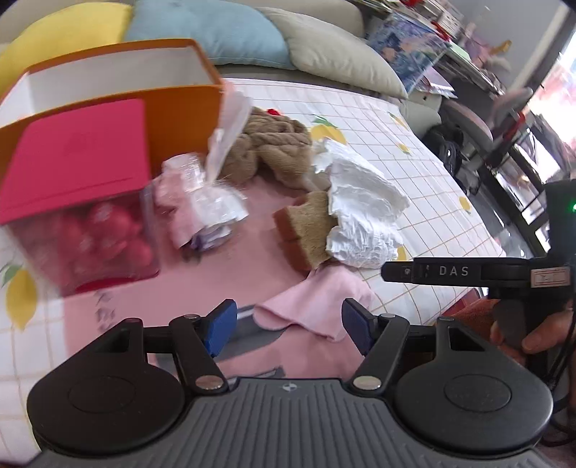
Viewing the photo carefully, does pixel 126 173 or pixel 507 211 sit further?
pixel 507 211

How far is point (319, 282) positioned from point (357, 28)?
1.546 m

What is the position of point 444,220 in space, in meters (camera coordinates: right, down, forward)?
(0.284, -0.038, 0.435)

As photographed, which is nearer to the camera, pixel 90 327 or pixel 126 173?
pixel 126 173

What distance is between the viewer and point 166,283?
22.6 centimetres

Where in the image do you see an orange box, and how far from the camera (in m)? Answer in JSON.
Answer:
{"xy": [179, 116], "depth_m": 0.231}

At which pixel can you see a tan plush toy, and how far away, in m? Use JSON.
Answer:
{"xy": [270, 144], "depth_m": 0.303}

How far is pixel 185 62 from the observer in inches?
13.65

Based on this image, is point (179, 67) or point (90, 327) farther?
point (179, 67)

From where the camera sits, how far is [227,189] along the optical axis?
24.5 cm

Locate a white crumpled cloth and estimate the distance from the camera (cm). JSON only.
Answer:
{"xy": [360, 211], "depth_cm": 26.6}

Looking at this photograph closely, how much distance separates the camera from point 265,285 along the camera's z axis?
258 mm

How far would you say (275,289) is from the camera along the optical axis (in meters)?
0.258

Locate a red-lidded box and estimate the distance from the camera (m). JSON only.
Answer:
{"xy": [79, 179], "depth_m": 0.125}

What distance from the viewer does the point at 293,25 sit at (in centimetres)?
57.6

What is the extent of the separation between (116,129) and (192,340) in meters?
0.166

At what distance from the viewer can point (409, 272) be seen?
0.612 feet

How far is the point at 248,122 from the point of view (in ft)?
1.033

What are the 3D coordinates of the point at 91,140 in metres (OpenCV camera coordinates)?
(-0.140, -0.071, 0.142)

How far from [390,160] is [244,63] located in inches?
16.02

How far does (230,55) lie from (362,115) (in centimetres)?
33.8

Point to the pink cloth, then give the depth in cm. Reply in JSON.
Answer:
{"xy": [317, 302], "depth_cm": 24.4}
